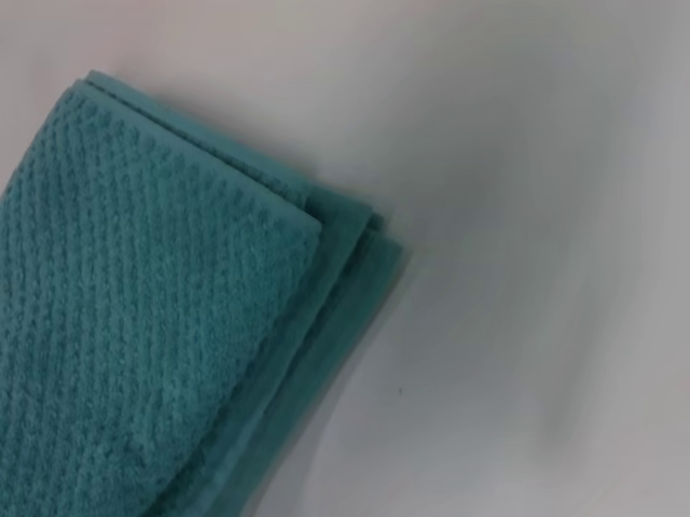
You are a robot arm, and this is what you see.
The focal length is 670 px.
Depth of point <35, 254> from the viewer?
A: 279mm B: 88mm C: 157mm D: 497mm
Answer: A
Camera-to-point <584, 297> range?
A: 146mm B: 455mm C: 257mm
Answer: C
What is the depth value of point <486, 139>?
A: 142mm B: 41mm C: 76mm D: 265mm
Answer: D
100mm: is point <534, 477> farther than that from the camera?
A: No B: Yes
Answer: B
